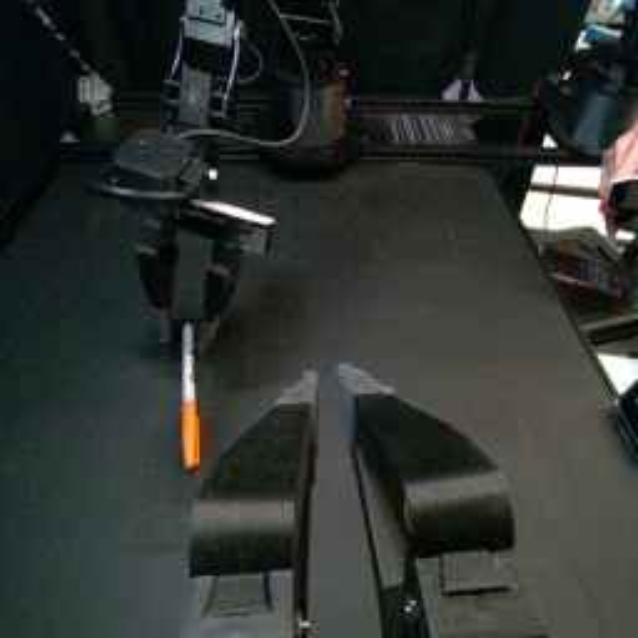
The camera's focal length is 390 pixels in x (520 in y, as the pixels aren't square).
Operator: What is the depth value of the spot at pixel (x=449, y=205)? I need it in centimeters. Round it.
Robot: 63 centimeters.
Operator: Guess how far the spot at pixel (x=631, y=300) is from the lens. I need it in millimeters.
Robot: 766 millimeters.
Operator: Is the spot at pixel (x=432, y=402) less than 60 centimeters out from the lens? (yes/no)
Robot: Yes.
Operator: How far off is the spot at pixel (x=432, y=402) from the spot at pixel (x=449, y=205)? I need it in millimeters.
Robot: 310 millimeters.
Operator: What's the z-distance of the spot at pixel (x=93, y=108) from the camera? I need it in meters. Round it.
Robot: 0.79 meters.
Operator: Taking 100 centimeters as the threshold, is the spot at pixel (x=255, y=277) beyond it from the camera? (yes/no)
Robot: No.
